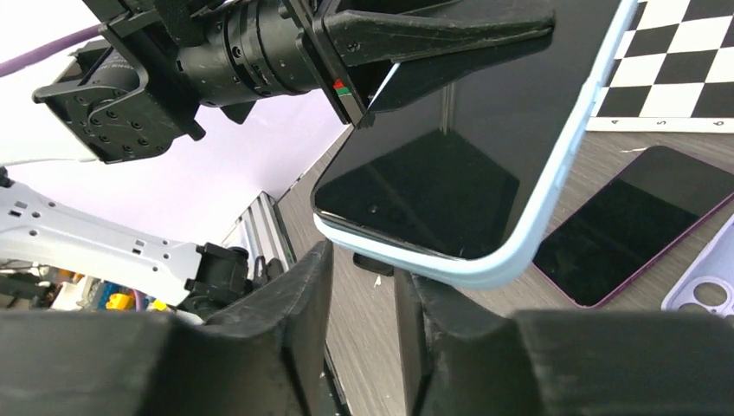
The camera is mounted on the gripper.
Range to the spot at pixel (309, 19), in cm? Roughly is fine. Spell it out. Fifteen centimetres.
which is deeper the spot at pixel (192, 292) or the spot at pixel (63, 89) The spot at pixel (192, 292).
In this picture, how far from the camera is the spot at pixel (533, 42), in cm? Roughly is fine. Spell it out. Thirteen centimetres.
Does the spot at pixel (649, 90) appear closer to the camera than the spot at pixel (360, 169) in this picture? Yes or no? No.
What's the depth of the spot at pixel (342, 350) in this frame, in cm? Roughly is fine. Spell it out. Forty-four centimetres.
